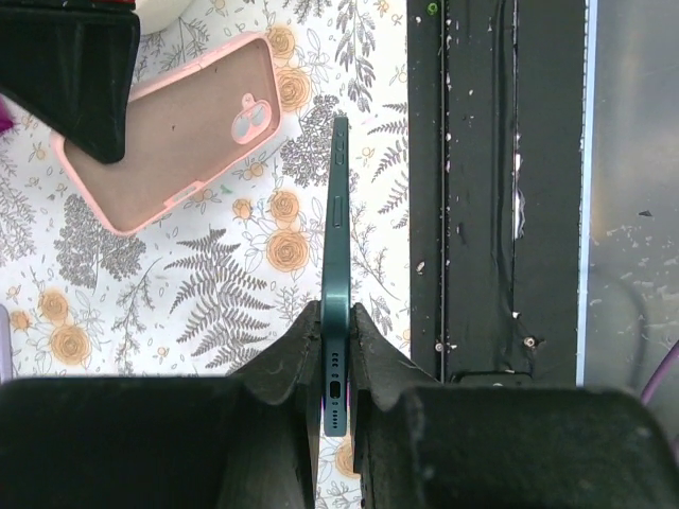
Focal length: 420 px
How far is the spot at [418, 306] from me, looking through this camera? No need to be exact. Somewhere near 15in.
How far is it from the spot at [126, 64] over to the spot at [346, 19]? No need to be exact. Looks like 9in.
Quick one: how much further out is the spot at [620, 39] than the spot at [126, 64]? No need to be exact. 7in behind.
What distance separates the spot at [174, 122] from the camera? No need to be exact. It's about 10in away.
Under 10in from the camera, the spot at [434, 65]? Yes or no? No.
Is it more than 6.4in from the camera to the spot at [346, 19]? Yes or no? Yes.
Depth reading at the spot at [240, 169]? No need to be exact. Roughly 15in from the viewpoint.
If I drew a straight line from the spot at [434, 65] to the spot at [174, 122], how long would it be? No need to be exact. It comes to 9in.
